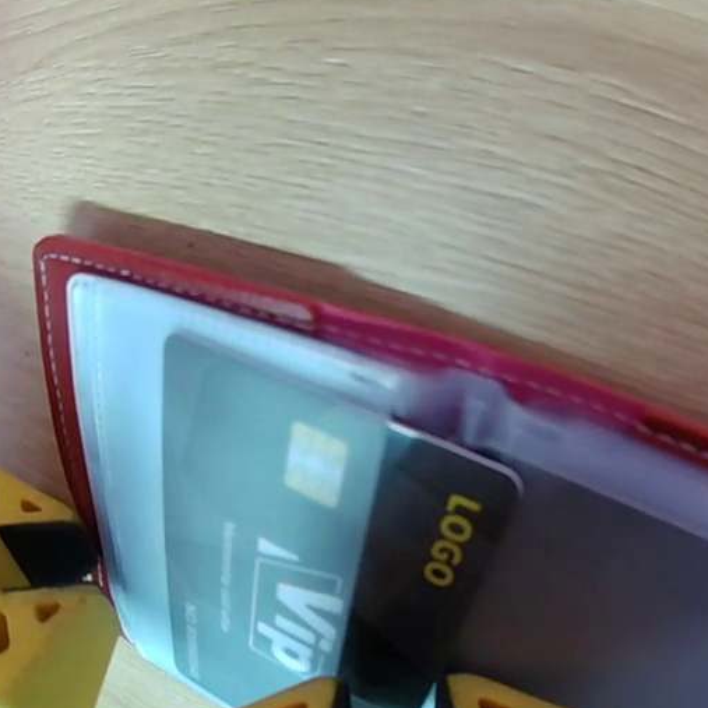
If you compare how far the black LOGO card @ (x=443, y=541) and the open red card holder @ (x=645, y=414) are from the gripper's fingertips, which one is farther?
the open red card holder
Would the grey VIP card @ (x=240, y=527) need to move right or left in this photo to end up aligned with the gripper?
right
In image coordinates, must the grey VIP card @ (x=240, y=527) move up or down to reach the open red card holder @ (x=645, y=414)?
up
